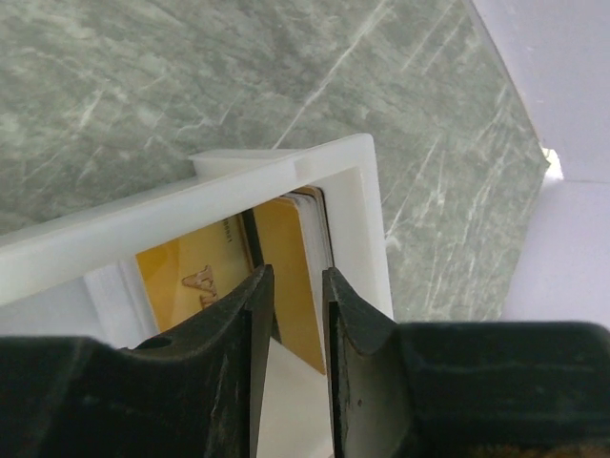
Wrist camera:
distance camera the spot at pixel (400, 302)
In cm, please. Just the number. 30.7
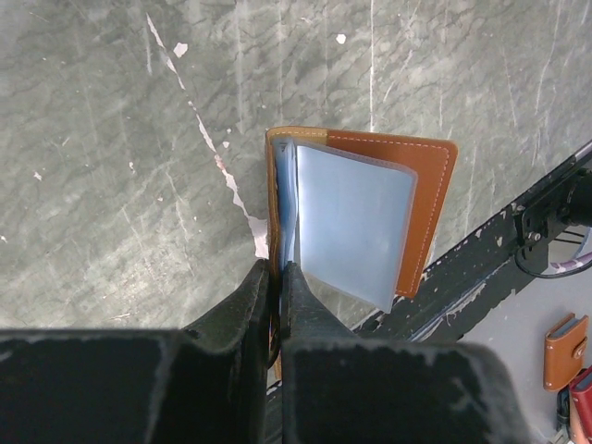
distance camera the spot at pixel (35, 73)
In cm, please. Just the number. 18.2
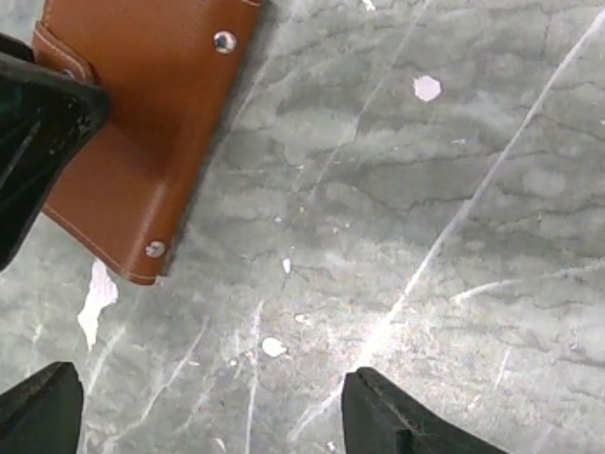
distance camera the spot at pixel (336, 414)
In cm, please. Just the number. 21.8
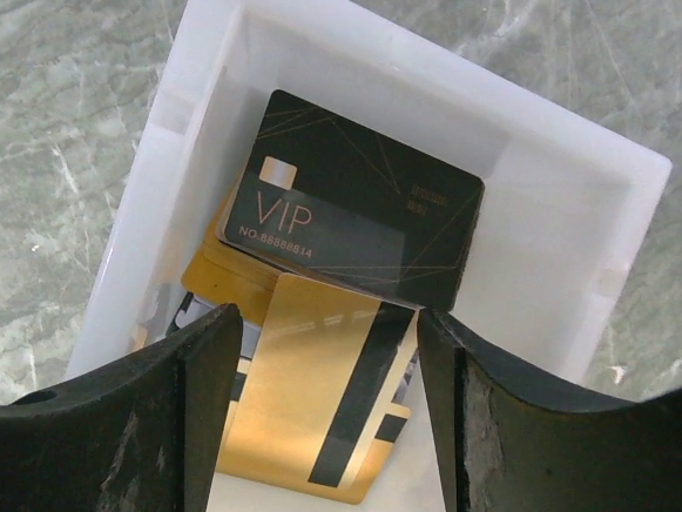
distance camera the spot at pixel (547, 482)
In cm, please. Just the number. 5.9
